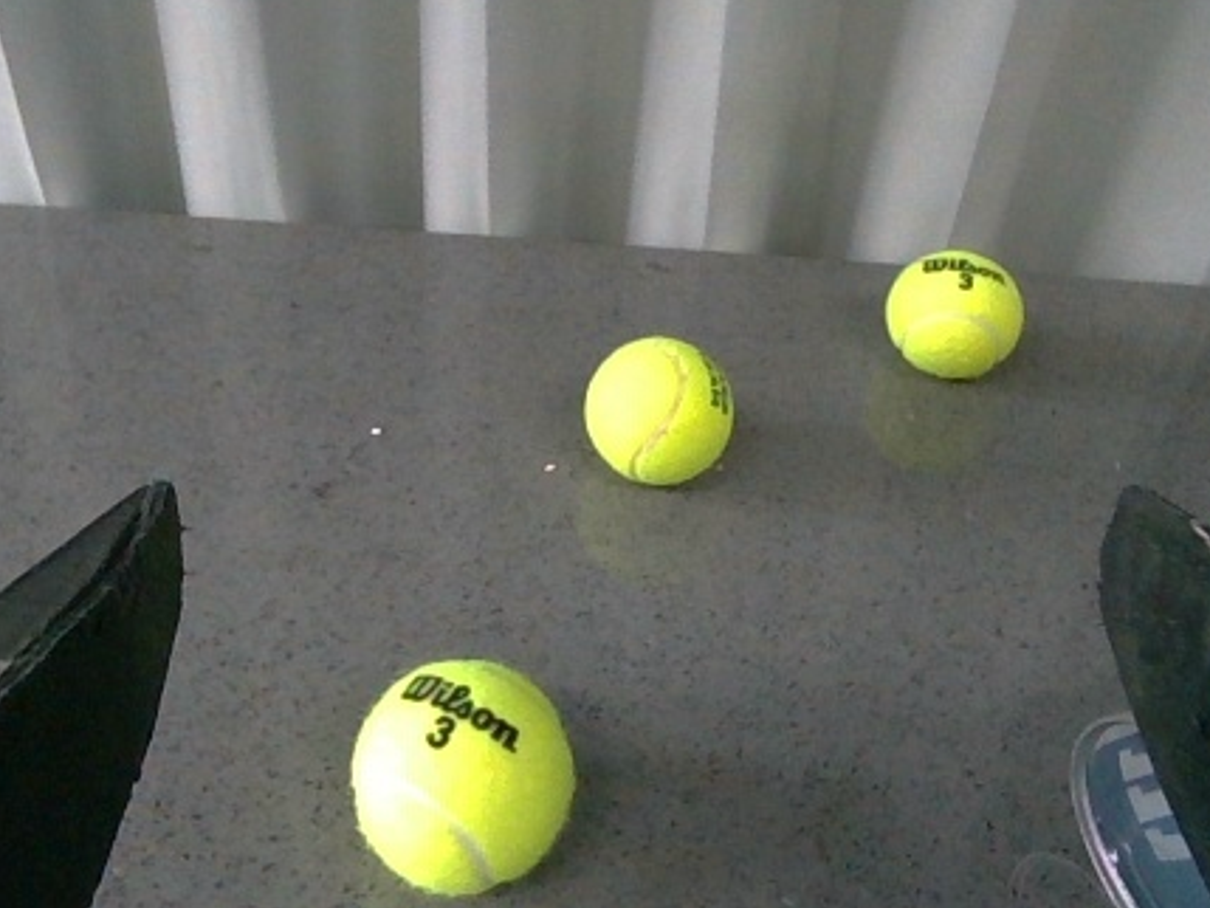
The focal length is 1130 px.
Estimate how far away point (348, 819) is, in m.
0.37
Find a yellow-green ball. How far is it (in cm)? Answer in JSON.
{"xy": [954, 300], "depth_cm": 58.3}
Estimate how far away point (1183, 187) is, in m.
0.68
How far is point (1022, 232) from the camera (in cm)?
71.6
